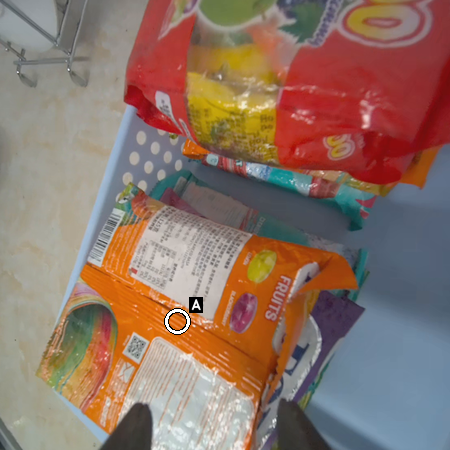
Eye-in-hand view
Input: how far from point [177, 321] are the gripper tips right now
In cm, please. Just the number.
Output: 4.9
